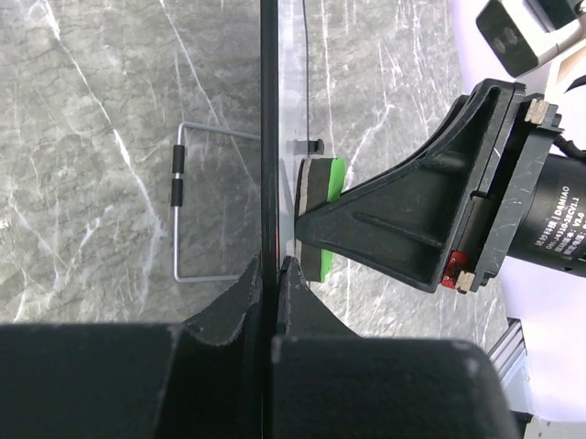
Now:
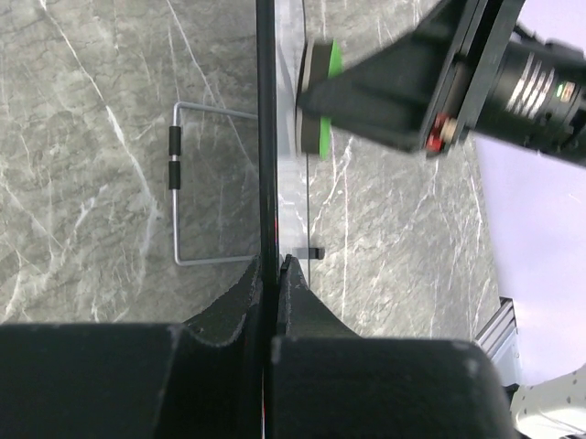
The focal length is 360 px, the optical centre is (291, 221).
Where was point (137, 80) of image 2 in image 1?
[144, 105]
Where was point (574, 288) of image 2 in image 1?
[584, 309]
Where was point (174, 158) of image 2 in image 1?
[177, 176]
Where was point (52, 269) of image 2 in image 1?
[56, 288]
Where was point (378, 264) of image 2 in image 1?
[382, 284]
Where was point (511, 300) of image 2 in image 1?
[519, 321]
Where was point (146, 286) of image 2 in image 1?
[149, 305]
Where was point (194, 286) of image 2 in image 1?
[196, 306]
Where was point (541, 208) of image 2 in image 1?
hidden
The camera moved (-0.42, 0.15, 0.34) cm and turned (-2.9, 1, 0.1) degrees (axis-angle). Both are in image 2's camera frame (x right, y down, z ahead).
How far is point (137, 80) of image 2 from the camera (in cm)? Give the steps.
In image 1: (144, 105)
Lens distortion: small
Corrected for the turn = (144, 105) rotated by (2.9, -1, -0.1) degrees = (134, 84)
Shift in y = 84 - 80 = 4 px, too small to triangulate
Estimated depth ≈ 31.3 cm
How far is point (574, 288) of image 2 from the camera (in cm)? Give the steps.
In image 1: (584, 309)
Lens distortion: small
Corrected for the turn = (584, 309) rotated by (2.9, -1, -0.1) degrees = (571, 288)
Shift in x = 571 - 574 = -3 px, too small to triangulate
Estimated depth ≈ 71.1 cm
